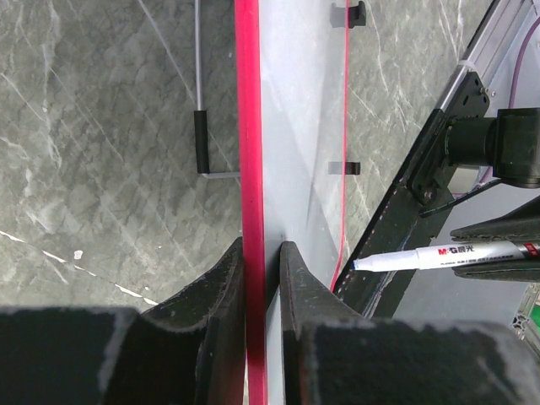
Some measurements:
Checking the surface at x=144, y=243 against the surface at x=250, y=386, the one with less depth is the surface at x=250, y=386.
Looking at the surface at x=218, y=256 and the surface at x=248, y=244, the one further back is the surface at x=218, y=256.
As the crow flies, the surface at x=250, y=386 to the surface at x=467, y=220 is 544 mm.
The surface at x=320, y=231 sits 245 mm from the camera.
